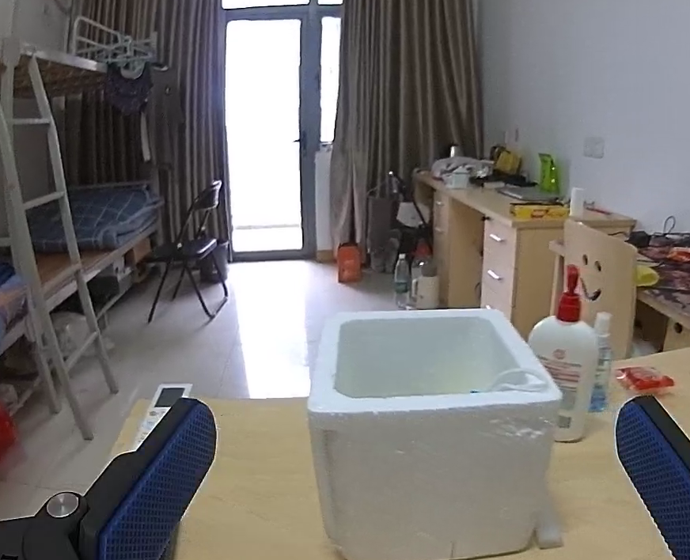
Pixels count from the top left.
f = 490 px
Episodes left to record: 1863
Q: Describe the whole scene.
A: A robot gripper's view looks over a light wooden table in a dorm-style room, with an open box, a pump bottle and a remote control on the table. Behind it are a bunk bed with a ladder on the left, a black folding chair, and cluttered desks along the right wall. Bright light comes through a glass door between long brown curtains.
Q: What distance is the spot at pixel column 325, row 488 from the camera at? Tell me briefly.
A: Looks like 0.324 meters.
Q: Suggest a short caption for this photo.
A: Foam box on a dorm room table
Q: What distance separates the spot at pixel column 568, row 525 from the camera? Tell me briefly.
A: Roughly 0.366 meters from the viewpoint.
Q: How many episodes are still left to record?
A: 1863 episodes
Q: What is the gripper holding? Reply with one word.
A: Nothing
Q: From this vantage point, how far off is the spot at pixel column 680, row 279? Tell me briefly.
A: Roughly 0.973 meters.
